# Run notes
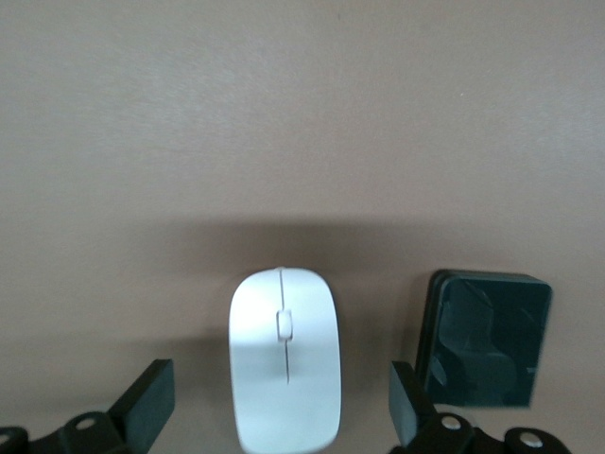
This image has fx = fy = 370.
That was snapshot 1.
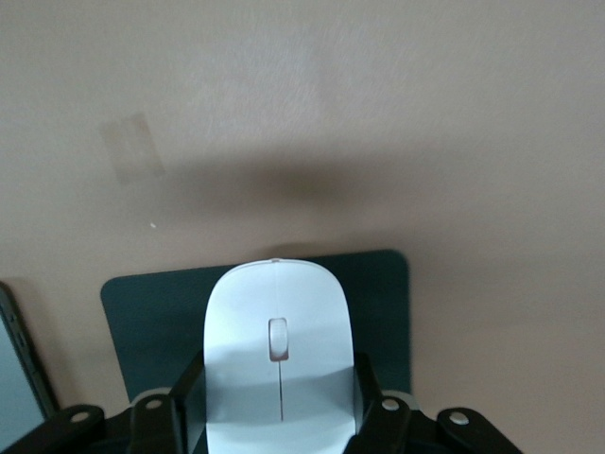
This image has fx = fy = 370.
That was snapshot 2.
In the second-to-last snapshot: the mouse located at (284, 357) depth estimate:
18.5 cm
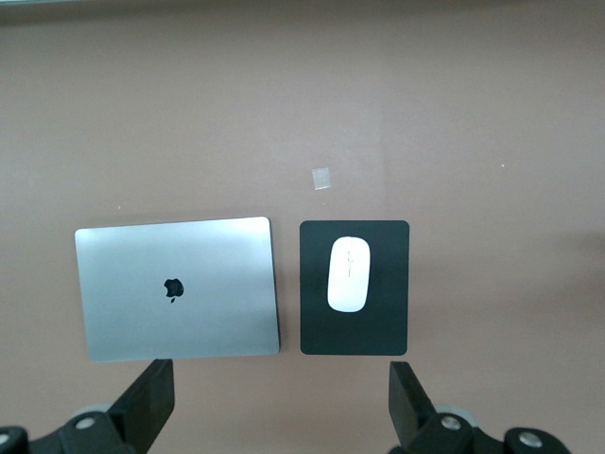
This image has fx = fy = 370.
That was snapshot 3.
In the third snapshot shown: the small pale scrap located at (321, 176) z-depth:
54.3 cm
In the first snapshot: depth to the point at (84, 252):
18.8 cm
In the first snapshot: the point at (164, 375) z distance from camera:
14.1 cm
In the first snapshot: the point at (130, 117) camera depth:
18.1 cm
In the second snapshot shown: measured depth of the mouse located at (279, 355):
13.6 cm
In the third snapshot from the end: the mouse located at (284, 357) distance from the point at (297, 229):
6.8 cm
